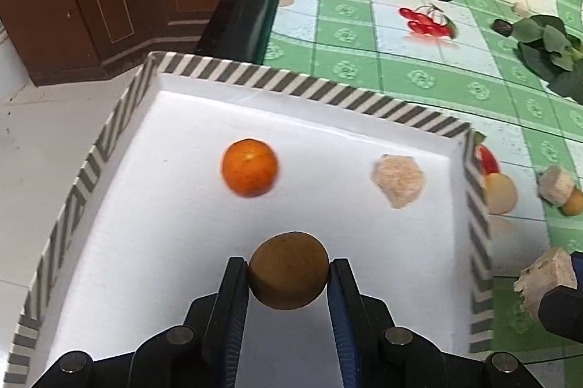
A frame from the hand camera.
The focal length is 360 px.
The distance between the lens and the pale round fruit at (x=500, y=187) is 24cm.
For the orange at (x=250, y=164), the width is 3cm.
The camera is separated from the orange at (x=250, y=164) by 19cm.
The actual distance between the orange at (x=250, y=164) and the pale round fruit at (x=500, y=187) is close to 19cm.
